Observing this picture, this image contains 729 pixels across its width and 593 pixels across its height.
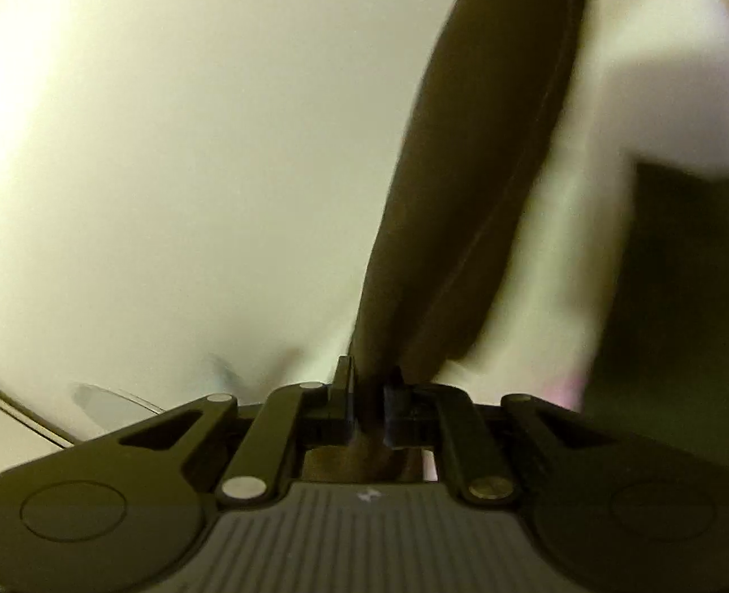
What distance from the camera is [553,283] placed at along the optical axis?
370 millimetres

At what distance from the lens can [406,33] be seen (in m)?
0.371

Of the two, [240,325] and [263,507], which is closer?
[263,507]

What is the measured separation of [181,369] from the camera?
0.797 meters

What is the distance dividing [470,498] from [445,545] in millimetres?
11

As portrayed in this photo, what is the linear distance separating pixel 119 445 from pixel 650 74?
17.36 inches

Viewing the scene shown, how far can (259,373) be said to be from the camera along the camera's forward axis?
788 mm

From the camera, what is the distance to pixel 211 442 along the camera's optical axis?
8.2cm

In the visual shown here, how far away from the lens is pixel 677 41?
0.252m

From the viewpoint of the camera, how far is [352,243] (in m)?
0.571

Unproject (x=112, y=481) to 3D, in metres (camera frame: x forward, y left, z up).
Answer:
(0.062, 0.046, -0.034)

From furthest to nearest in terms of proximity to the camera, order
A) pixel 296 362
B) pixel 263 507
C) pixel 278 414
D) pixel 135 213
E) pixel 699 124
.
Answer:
pixel 296 362, pixel 135 213, pixel 699 124, pixel 278 414, pixel 263 507

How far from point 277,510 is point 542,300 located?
37.0 cm

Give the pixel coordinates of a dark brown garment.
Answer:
(483, 158)

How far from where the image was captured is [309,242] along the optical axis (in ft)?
1.885

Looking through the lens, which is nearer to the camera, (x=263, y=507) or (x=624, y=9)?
(x=263, y=507)

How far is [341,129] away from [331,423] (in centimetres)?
42.3

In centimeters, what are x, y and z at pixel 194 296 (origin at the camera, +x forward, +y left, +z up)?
(65.9, 27.9, -0.1)
